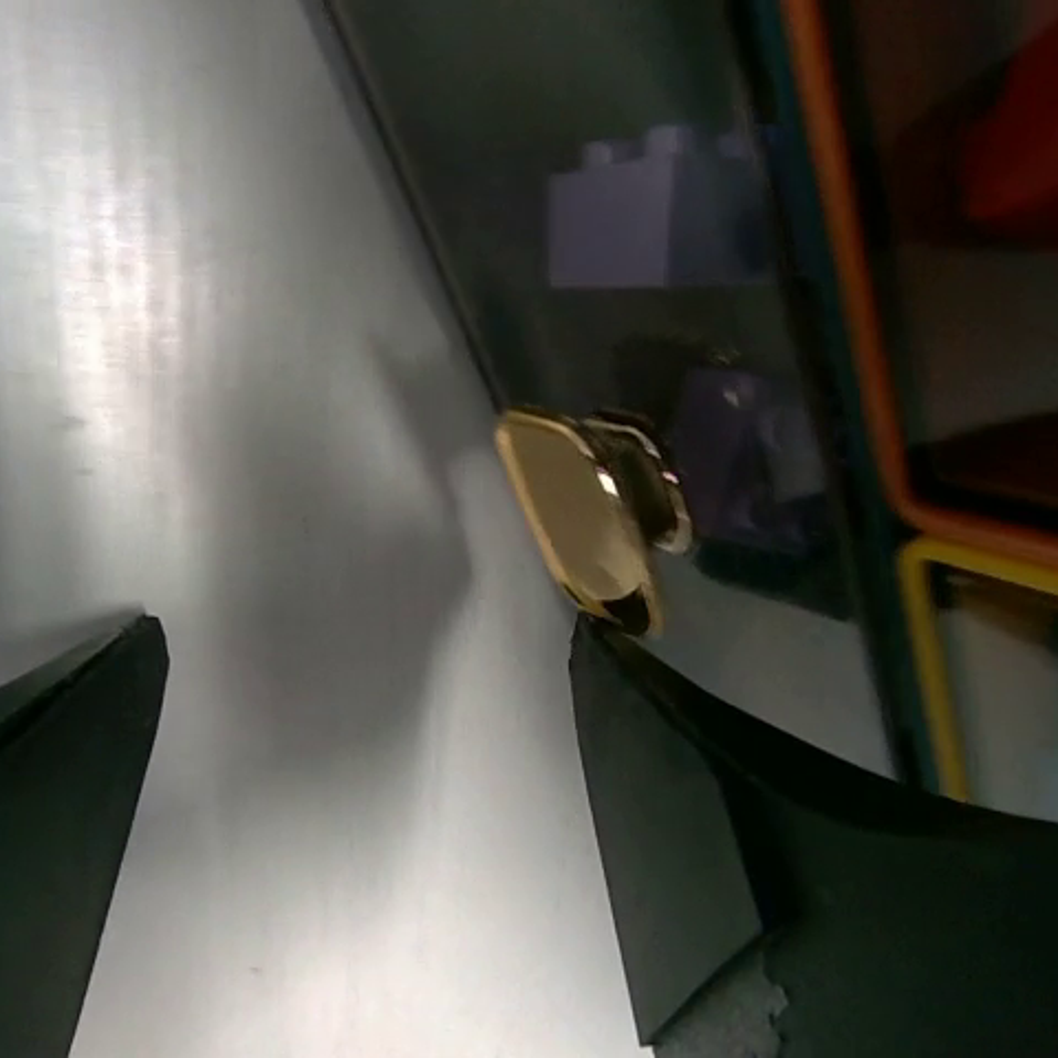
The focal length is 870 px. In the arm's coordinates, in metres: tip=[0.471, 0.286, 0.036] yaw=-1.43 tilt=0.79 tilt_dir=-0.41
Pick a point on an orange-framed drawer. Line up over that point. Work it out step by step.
Orange-framed drawer: pixel (843, 265)
Spot straight below the gripper: (328, 611)
Offset right in the image ~ 0.019 m
Offset up in the image ~ 0.058 m
Image right, in the arm's axes = (cos(yaw), sin(yaw)) = (cos(-1.43), sin(-1.43)) = (0.140, -0.990)
Image up, in the arm's axes = (-sin(yaw), cos(yaw)) = (0.990, 0.140)
Move = offset right * image right + offset up * image up = 0.019 * (0.140, -0.990) + 0.058 * (0.990, 0.140) = (0.060, -0.011) m
New position = tip + move = (0.471, 0.286) + (0.060, -0.011) = (0.531, 0.275) m
Length of the move = sqrt(0.060**2 + (-0.011)**2) = 0.061 m
Lined up before moving (within 0.02 m)? 0.061 >= 0.02, so no
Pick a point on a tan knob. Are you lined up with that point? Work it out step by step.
Tan knob: pixel (585, 519)
Spot straight below the gripper: (328, 611)
Offset right in the image ~ 0.025 m
Offset up in the image ~ 0.024 m
Image right, in the arm's axes = (cos(yaw), sin(yaw)) = (cos(-1.43), sin(-1.43)) = (0.140, -0.990)
Image up, in the arm's axes = (-sin(yaw), cos(yaw)) = (0.990, 0.140)
Move = offset right * image right + offset up * image up = 0.025 * (0.140, -0.990) + 0.024 * (0.990, 0.140) = (0.027, -0.021) m
New position = tip + move = (0.471, 0.286) + (0.027, -0.021) = (0.498, 0.265) m
Length of the move = sqrt(0.027**2 + (-0.021)**2) = 0.034 m
Lined up (within 0.02 m)? 0.034 >= 0.02, so no
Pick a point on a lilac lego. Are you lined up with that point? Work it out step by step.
Lilac lego: pixel (633, 210)
Spot straight below the gripper: (328, 611)
Offset right in the image ~ 0.016 m
Offset up in the image ~ 0.066 m
Image right, in the arm's axes = (cos(yaw), sin(yaw)) = (cos(-1.43), sin(-1.43)) = (0.140, -0.990)
Image up, in the arm's axes = (-sin(yaw), cos(yaw)) = (0.990, 0.140)
Move = offset right * image right + offset up * image up = 0.016 * (0.140, -0.990) + 0.066 * (0.990, 0.140) = (0.068, -0.007) m
New position = tip + move = (0.471, 0.286) + (0.068, -0.007) = (0.539, 0.279) m
Length of the move = sqrt(0.068**2 + (-0.007)**2) = 0.068 m
Lined up (within 0.02 m)? 0.068 >= 0.02, so no
